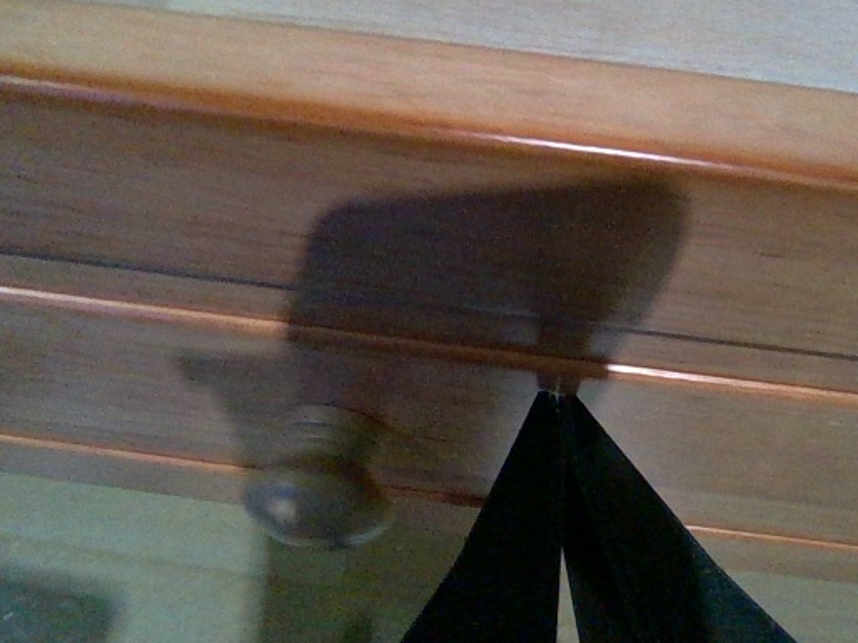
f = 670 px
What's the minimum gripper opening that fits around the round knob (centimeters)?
1.9 cm
